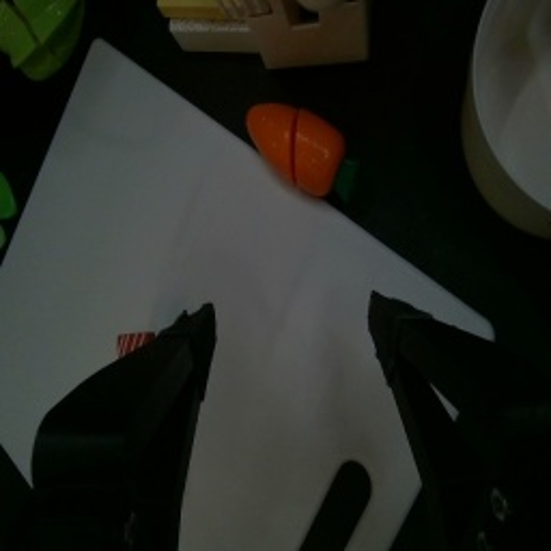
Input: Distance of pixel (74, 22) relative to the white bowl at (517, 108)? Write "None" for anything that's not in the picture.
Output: 35.2 cm.
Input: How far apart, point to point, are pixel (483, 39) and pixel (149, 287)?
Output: 26.5 cm.
